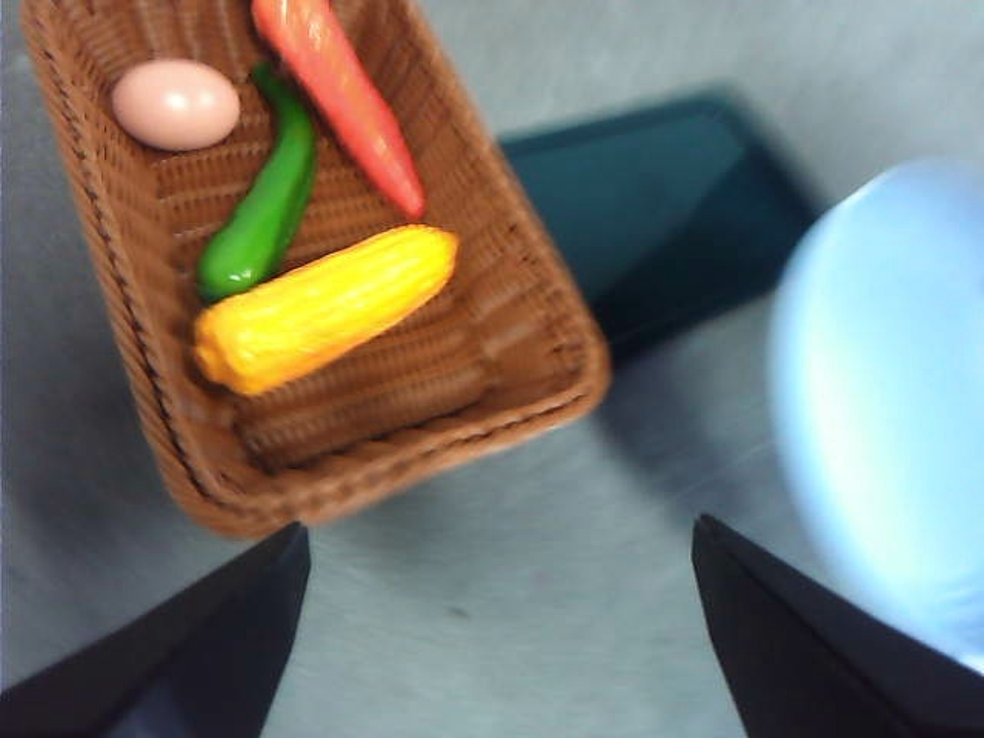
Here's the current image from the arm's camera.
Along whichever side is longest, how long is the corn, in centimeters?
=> 13.4
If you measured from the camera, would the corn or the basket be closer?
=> corn
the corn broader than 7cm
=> nope
